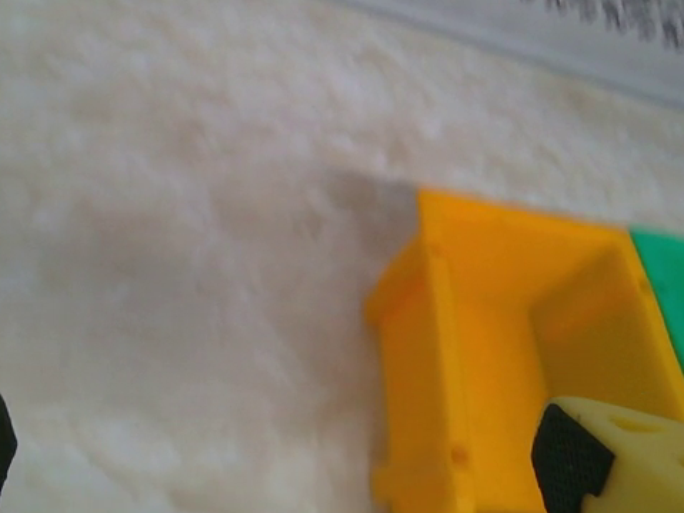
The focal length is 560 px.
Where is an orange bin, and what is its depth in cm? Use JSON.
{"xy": [509, 310], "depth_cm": 33.9}
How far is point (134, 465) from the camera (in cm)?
24.5
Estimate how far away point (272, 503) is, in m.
0.249
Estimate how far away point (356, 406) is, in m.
0.284
